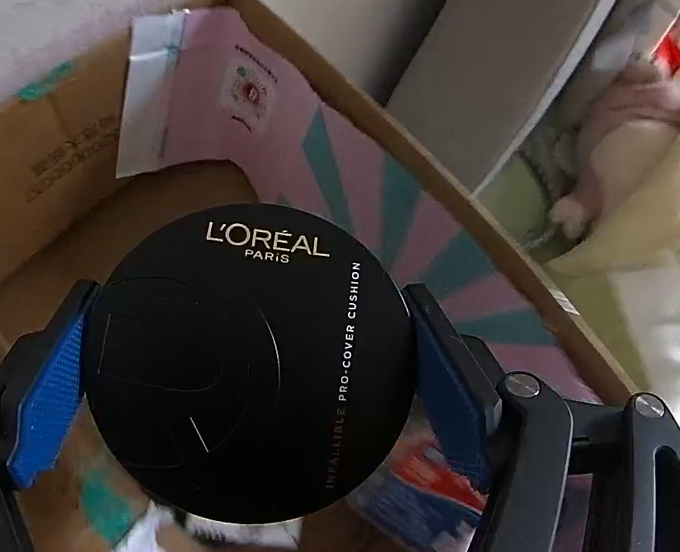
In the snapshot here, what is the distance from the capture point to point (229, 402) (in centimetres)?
9.8

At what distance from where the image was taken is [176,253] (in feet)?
0.336

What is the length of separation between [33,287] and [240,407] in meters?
0.161

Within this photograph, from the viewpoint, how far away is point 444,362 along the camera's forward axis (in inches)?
3.77

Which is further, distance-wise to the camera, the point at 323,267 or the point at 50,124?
the point at 50,124

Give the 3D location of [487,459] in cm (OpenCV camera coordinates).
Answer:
(2.6, 3.2, 7.6)

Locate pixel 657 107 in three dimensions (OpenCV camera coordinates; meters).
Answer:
(0.341, -0.150, 0.398)

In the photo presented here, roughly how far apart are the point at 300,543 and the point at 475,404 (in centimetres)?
15.5

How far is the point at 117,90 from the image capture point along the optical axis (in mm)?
174

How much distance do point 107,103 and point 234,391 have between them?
0.145m

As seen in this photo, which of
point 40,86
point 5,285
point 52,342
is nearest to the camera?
point 52,342

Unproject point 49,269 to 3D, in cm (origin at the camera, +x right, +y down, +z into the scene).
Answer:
(-13.9, 0.1, 20.3)

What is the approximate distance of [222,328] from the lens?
100 millimetres

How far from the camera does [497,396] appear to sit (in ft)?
0.276

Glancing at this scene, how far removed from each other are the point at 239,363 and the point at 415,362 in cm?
3.9

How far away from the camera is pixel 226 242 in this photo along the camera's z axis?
0.105 meters

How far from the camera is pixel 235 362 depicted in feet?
0.326

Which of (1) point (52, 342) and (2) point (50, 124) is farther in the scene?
(2) point (50, 124)

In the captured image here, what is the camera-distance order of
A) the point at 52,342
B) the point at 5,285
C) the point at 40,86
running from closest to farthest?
the point at 52,342 → the point at 40,86 → the point at 5,285

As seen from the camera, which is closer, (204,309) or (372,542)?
(204,309)

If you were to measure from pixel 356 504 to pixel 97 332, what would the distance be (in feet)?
0.525

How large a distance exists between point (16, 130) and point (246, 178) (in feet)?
0.389

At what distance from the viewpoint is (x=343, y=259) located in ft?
0.358
